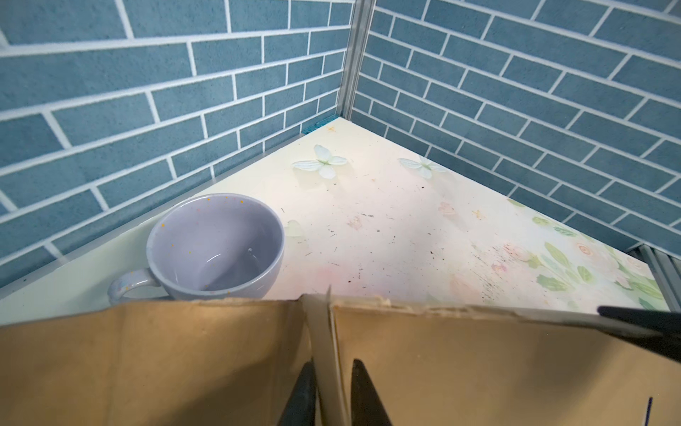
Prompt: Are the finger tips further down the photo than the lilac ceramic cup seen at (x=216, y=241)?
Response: Yes.

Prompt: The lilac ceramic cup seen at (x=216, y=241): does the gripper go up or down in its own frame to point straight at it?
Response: Down.

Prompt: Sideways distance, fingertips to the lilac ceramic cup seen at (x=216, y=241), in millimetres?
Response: 138mm left.

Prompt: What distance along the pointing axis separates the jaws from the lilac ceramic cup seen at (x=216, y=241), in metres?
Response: 0.184m.

